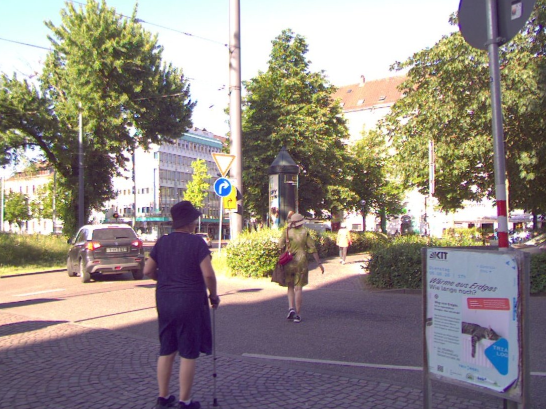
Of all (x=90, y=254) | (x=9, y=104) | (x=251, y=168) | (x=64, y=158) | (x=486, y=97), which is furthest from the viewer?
(x=64, y=158)

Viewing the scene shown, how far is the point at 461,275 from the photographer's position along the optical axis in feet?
11.1

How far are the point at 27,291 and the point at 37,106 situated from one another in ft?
103

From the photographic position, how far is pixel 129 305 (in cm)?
827

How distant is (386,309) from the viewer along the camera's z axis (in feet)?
28.3

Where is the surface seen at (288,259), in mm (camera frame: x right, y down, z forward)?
(222, 809, 7480)

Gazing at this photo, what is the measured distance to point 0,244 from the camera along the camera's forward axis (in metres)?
21.7

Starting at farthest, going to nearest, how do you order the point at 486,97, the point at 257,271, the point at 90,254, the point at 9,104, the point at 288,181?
the point at 9,104
the point at 288,181
the point at 257,271
the point at 90,254
the point at 486,97

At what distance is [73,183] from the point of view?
37.3 meters

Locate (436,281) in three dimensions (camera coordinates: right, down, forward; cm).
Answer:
(111, 51, 349)

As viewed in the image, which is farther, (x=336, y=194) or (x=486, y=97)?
(x=336, y=194)

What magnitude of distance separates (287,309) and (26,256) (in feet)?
62.3

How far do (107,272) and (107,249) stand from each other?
2.86 metres

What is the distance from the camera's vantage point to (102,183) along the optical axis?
39.8 metres

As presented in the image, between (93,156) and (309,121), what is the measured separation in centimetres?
2004

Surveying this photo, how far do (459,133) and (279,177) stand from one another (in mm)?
9516

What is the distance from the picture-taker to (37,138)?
1474 inches

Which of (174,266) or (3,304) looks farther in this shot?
(3,304)

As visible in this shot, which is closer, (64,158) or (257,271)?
(257,271)

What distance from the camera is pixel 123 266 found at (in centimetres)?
1306

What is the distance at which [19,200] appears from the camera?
234 feet

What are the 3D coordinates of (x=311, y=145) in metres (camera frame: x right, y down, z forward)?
(1.99, -3.02, 26.64)

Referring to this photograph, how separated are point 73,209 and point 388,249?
3412 cm
